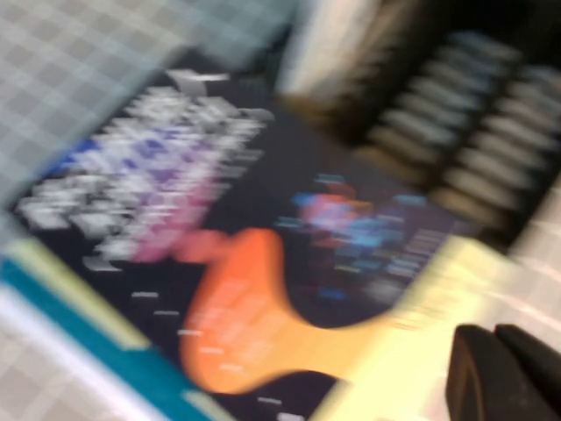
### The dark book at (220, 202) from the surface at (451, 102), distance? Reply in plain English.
The 3D distance between the dark book at (220, 202) and the surface at (451, 102) comes to 8.6 in.

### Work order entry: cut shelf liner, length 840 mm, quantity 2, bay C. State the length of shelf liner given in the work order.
840 mm

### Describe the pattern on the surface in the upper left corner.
It is greyish with a grid of pale crossing lines.

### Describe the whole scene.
A blurry close view shows a dark book or similar flat item with colourful artwork, tilted across the frame. A black object with rows of pale ridges or bars sits behind it, and a pale grid-lined surface shows at the upper left. A dark shape, probably part of the gripper, pokes in at the lower right.

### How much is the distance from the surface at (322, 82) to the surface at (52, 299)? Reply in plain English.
The distance of the surface at (322, 82) from the surface at (52, 299) is about 9.8 in.

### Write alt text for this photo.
A blurry photo of a dark, colourfully illustrated cover lying at an angle beside a black object with pale ridges.

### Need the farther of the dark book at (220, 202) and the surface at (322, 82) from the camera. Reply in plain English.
As for the dark book at (220, 202) and the surface at (322, 82), the farther away is the surface at (322, 82).

